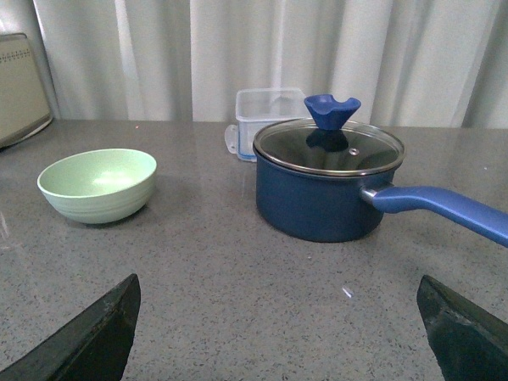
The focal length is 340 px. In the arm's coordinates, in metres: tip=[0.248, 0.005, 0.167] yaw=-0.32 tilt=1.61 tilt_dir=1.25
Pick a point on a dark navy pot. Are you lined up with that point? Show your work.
Dark navy pot: pixel (329, 182)
Going straight down, the gripper lands: below the image
Offset right in the image ≈ 0.074 m
Offset up in the image ≈ 0.229 m
Image right, in the arm's axes = (cos(yaw), sin(yaw)) = (cos(-0.32), sin(-0.32)) = (0.949, -0.315)
Image up, in the arm's axes = (-sin(yaw), cos(yaw)) = (0.315, 0.949)
Move = offset right × image right + offset up × image up = 0.074 × (0.949, -0.315) + 0.229 × (0.315, 0.949) = (0.142, 0.194) m
Target = tip + move = (0.248, 0.005) + (0.142, 0.194) = (0.390, 0.199) m
Length of the move = √(0.142² + 0.194²) = 0.240 m
Lined up (within 0.02 m)? 0.240 ≥ 0.02, so no
